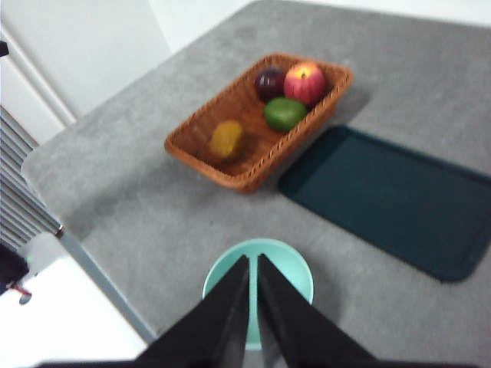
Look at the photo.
fingertip distance (the bowl @ column 298, row 272) ... 28 centimetres
end effector to the yellow-brown fruit @ column 226, row 139 axial ... 42 centimetres
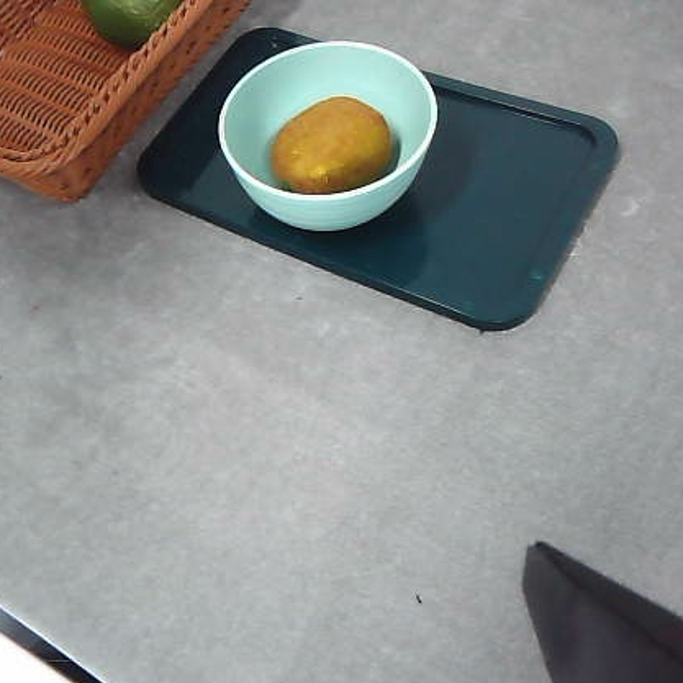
fingertip distance (the bowl @ column 411, row 133) ... 36 centimetres
end effector to the dark plate @ column 518, row 197 axial ... 34 centimetres
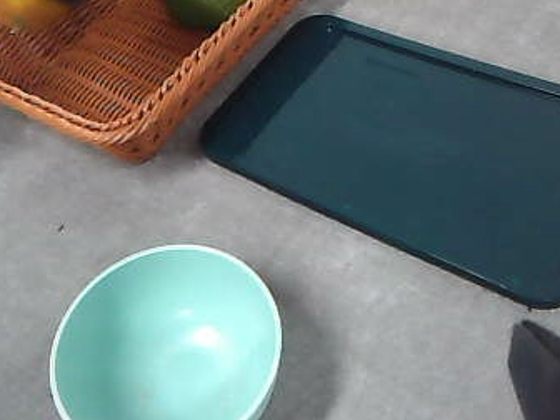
fingertip distance (the dark teal tray @ column 435, row 152) ... 39 centimetres
end effector to the mint-green bowl @ column 167, row 354 axial ... 26 centimetres
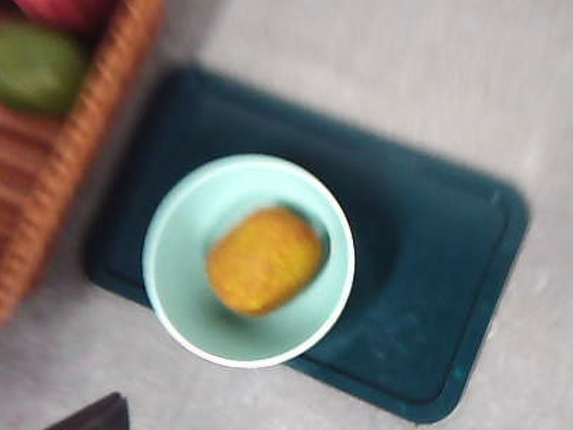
fingertip distance (the mint-green bowl @ column 177, row 293) ... 27 centimetres
end effector to the orange-brown fruit @ column 265, row 258 axial ... 24 centimetres
